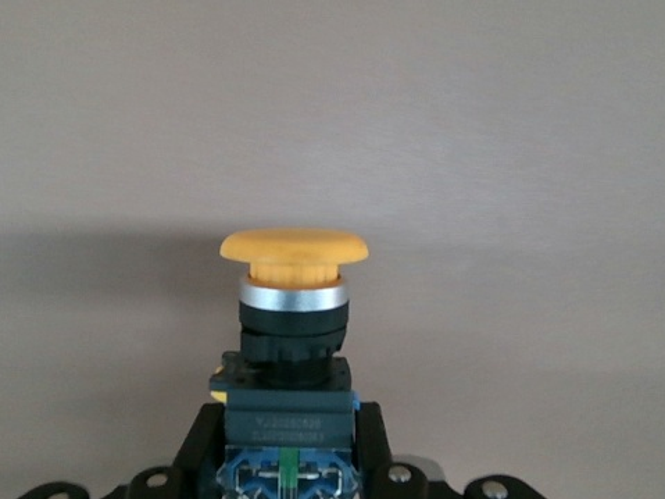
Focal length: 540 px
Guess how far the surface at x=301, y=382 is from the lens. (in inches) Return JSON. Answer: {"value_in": 5.4}
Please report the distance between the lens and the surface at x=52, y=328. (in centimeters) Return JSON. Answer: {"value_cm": 23.0}
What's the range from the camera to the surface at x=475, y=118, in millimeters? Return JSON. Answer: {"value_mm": 232}
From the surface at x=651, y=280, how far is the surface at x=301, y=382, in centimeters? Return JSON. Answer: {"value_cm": 18.2}
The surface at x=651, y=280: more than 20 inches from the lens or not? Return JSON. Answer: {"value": false}
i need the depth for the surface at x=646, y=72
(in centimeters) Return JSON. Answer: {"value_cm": 23.4}
